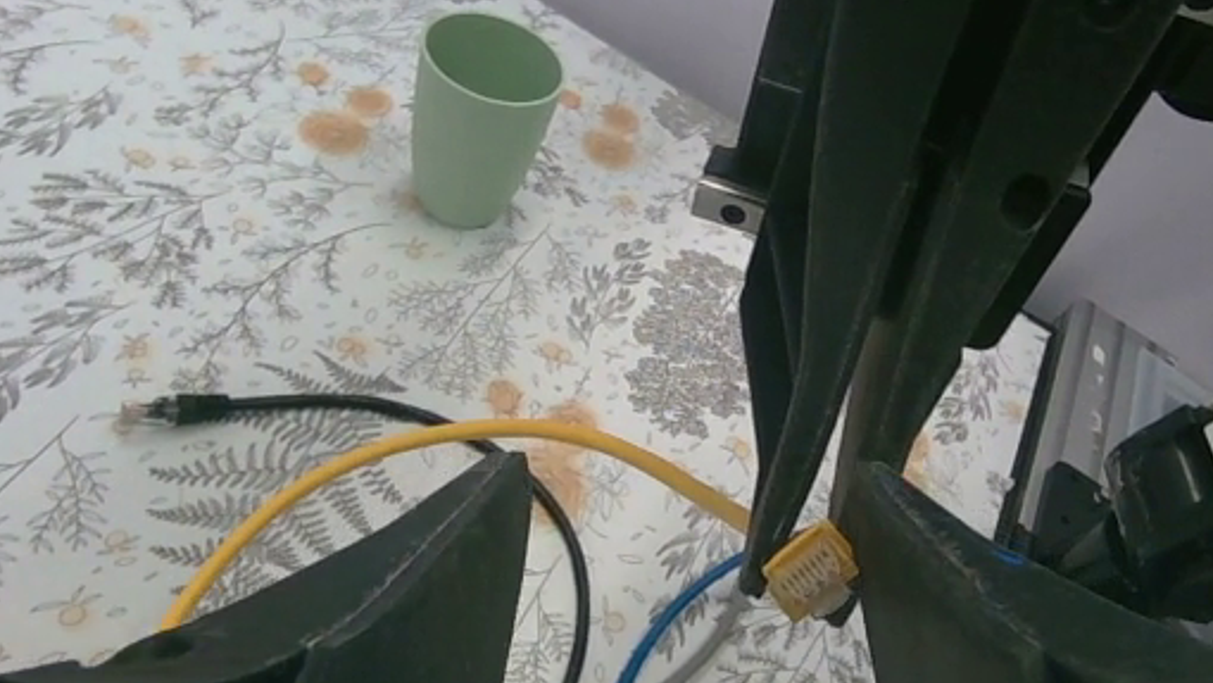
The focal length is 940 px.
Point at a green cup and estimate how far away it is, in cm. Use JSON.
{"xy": [481, 115], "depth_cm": 47.9}
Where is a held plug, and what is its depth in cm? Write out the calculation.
Location: (812, 567)
Edge pixels: (788, 545), (838, 605)
Span in the image = sqrt((838 - 788)^2 + (605 - 545)^2) = 78 px
Actual span ≈ 1.4 cm
Distance from the camera = focal length * actual span / span in the image = 940 * 1.4 / 78 = 16.9 cm
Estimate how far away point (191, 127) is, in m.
0.526
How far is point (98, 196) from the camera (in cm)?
47.5
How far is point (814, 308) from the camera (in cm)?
16.1
